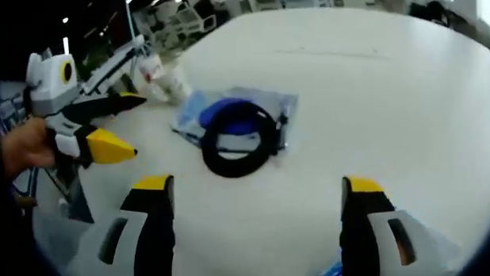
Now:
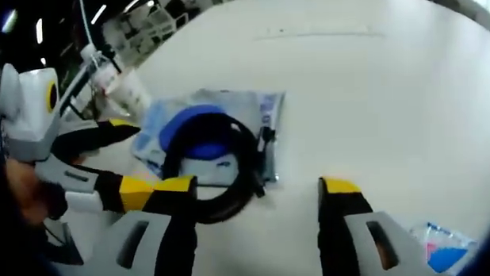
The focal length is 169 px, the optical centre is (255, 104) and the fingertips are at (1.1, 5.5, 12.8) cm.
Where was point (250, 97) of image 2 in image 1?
[273, 94]
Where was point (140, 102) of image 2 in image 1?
[182, 90]
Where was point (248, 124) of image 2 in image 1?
[270, 112]
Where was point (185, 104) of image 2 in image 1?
[221, 95]
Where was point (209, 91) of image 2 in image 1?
[243, 88]
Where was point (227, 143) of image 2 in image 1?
[253, 124]
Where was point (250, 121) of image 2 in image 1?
[272, 111]
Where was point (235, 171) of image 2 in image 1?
[258, 143]
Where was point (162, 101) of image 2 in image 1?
[201, 90]
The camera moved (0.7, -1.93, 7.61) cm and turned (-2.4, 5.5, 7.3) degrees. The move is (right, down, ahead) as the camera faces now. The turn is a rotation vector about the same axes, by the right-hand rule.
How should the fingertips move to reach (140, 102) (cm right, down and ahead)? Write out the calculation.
In image 1: (182, 90)
Lens distortion: too large to triangulate
Depth ≈ 24.8 cm
Right of the camera ≈ -20.3 cm
Down from the camera ≈ -0.3 cm
From the fingertips = (right, down, depth) - fingertips = (-20.3, -0.3, 24.8) - (1.1, 5.5, 12.8) = (-21.4, -5.8, 12.0) cm
Would the fingertips close on that exact spot? no
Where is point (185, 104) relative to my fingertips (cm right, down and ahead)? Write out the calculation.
In image 1: (221, 95)
Lens distortion: too large to triangulate
Depth ≈ 23.0 cm
Right of the camera ≈ -10.2 cm
Down from the camera ≈ 0.0 cm
From the fingertips = (right, down, depth) - fingertips = (-10.2, 0.0, 23.0) - (1.1, 5.5, 12.8) = (-11.3, -5.5, 10.2) cm
Would the fingertips close on that exact spot? no
